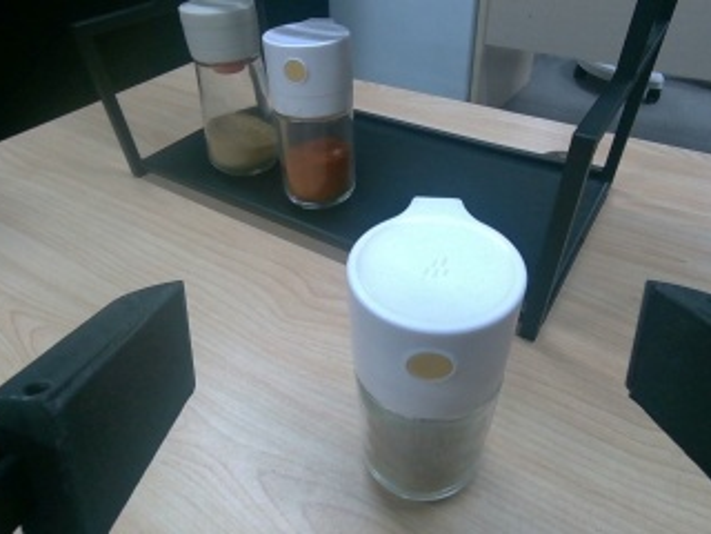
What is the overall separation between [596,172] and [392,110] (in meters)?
0.25

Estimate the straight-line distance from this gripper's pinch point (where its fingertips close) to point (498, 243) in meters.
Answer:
0.07

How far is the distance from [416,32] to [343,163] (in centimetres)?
153.9

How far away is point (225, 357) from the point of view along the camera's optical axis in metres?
0.31

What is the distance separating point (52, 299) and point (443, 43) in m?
1.66

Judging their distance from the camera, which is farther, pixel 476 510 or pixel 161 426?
pixel 476 510

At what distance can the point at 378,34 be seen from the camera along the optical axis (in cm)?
178.2

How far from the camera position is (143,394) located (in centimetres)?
7.7

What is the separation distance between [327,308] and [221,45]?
0.22m

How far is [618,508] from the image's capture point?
0.23 m

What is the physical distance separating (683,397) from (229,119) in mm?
404

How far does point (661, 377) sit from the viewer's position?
87 mm

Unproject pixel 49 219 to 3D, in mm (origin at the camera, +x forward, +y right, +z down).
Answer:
(436, -272, -43)

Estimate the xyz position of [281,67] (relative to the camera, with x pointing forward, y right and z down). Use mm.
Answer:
(329, -50, -135)

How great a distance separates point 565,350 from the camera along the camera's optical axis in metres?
0.30

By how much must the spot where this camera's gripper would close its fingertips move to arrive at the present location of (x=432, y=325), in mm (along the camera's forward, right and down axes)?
(33, 11, 11)

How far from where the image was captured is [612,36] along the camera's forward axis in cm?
145.2

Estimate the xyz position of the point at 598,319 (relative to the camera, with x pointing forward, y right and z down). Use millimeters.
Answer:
(316, 162, 35)

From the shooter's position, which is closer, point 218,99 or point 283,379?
point 283,379

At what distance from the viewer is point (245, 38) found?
380mm

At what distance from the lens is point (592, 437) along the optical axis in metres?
0.25

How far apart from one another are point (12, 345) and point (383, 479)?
0.867ft

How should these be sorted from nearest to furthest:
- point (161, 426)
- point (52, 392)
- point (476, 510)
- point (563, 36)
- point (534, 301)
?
point (52, 392) < point (161, 426) < point (476, 510) < point (534, 301) < point (563, 36)

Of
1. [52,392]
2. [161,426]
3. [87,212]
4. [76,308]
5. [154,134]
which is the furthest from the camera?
[154,134]

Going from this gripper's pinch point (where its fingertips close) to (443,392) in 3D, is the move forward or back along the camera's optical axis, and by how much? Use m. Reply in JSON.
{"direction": "forward", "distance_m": 0.050}

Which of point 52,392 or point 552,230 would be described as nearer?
point 52,392

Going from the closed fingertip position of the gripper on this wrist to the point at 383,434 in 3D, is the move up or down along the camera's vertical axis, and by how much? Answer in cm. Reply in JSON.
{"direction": "down", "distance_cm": 6.2}
